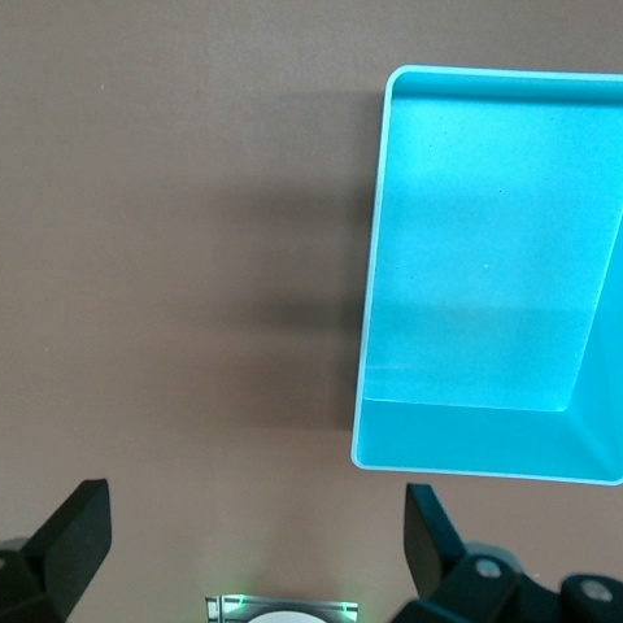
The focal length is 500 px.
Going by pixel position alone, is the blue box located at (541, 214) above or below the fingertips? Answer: In the image, the blue box located at (541, 214) is above the fingertips.
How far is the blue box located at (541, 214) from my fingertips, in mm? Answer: My estimate: 401 millimetres.
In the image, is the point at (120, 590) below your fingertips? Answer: Yes.
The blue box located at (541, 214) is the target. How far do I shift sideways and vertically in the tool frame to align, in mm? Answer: Shift 237 millimetres to the right and 115 millimetres up.
